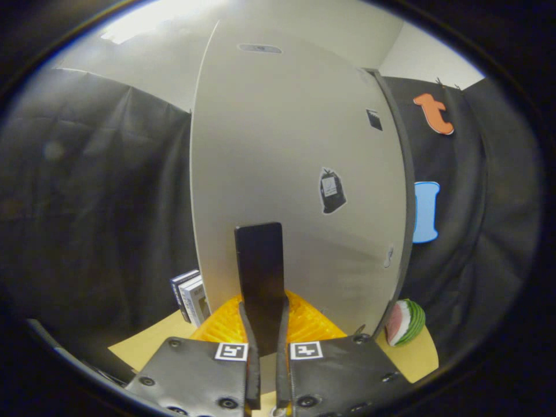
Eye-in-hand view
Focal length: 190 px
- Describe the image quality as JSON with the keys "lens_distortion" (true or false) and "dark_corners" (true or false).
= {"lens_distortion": true, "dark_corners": true}
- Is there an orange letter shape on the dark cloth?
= Yes, a letter t.
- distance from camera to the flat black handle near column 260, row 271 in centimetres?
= 12.4
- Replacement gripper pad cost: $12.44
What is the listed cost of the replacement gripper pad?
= $12.44
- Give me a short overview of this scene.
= A wide-angle view looks past a dark gripper toward a tall, pale grey panel with a few small marks or stickers on it. Black cloth hangs on both sides, with an orange letter and a blue shape on the right. Lower down there are some book-like items on the left and a watermelon-like object on the right.
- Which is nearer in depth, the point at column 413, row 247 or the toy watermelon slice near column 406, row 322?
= toy watermelon slice near column 406, row 322
